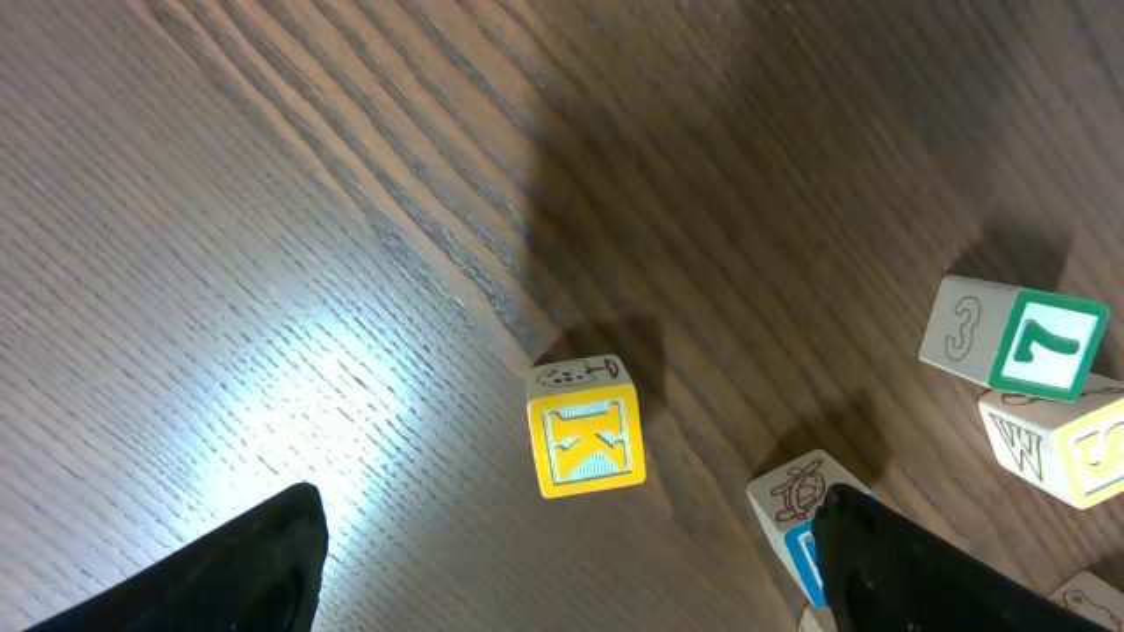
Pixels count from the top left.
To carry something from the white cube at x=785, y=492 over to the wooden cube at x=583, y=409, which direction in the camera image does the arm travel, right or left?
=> Left
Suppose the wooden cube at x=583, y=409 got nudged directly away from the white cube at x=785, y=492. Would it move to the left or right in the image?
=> Left
